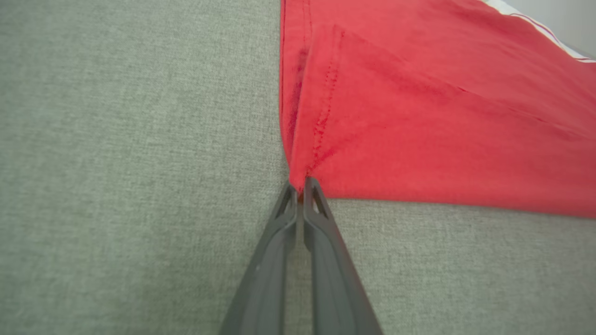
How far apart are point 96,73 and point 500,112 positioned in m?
0.23

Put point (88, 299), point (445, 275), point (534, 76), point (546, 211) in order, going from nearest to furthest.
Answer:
point (88, 299) → point (445, 275) → point (546, 211) → point (534, 76)

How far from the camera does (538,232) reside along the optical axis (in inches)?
4.56

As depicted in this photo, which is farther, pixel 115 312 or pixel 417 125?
pixel 417 125

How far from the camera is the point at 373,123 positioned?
0.12 meters

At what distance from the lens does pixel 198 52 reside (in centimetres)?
11.9

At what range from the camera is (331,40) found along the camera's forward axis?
140mm

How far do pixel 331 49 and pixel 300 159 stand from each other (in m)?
0.08

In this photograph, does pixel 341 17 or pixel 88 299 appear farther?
pixel 341 17

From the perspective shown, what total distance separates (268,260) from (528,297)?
134 millimetres

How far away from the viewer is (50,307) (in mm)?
70

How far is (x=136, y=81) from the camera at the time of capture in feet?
0.35

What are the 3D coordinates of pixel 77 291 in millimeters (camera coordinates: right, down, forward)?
(-73, 44, 73)

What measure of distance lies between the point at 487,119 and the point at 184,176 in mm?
178

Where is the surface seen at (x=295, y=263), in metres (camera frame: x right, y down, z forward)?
(0.000, 0.040, 0.089)

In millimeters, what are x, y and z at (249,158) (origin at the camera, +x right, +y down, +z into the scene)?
(-20, -1, 100)

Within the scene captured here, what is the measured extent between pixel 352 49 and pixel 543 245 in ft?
0.50

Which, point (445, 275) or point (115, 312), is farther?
point (445, 275)

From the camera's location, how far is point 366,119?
0.399 ft

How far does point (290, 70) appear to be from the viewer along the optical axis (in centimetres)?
12.6

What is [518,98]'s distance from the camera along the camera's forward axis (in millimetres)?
157

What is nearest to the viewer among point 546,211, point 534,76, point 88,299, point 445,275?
point 88,299

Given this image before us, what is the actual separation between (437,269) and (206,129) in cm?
12.0
